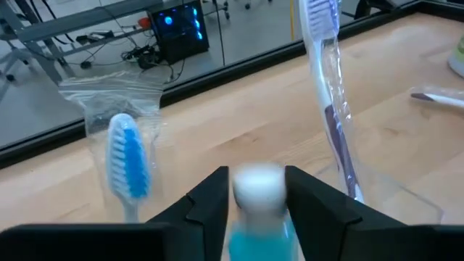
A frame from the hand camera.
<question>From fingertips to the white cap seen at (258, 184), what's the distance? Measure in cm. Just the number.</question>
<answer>1.7</answer>
